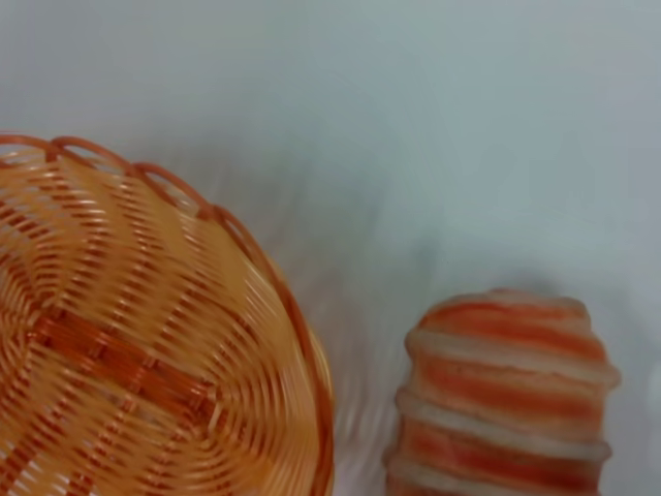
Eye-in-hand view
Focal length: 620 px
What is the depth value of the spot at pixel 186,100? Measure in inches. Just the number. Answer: 10
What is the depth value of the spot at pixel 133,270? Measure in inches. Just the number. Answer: 9
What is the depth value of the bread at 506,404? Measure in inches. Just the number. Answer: 7
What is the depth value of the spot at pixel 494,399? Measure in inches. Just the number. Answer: 7
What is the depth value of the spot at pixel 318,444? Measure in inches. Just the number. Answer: 8
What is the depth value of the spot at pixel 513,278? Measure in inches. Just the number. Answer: 8
